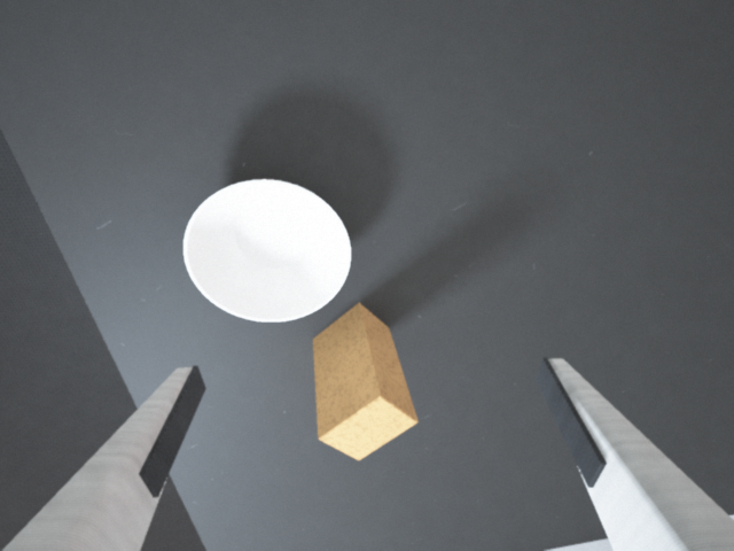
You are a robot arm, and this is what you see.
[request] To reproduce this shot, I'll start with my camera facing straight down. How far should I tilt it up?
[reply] 34°
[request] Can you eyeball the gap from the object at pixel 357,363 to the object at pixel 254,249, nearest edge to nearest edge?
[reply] 43 mm
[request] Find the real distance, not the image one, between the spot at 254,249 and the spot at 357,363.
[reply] 118 mm
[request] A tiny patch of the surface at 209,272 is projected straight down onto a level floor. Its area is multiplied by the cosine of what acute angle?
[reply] 57°
